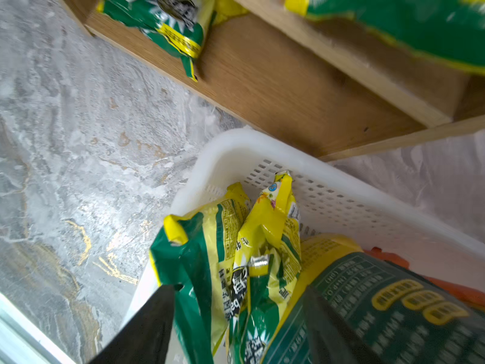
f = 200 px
**Question:** Does the part of the white basket at <342, 205> lie within pixel columns width / 2 to width?
**Answer:** yes

**Question:** Seen through the front of a slide of this image, which side holds the white basket at <342, 205>, right or left?
**Answer:** right

